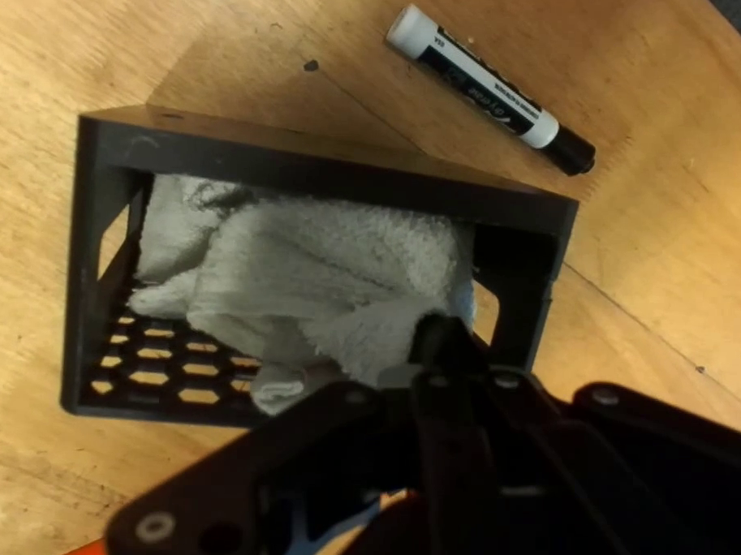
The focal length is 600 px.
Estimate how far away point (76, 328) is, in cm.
15.3
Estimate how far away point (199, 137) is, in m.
0.142
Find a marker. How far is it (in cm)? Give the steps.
Pixel: (491, 89)
Opposite edges: (395, 20), (591, 167)
Span in pixels = √((591 - 395)² + (167 - 20)²) = 245 px
Actual span ≈ 11.9 cm
Distance from the camera = focal length × actual span / span in pixels = 600 × 11.9 / 245 = 29.1 cm
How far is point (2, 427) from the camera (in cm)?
29.4
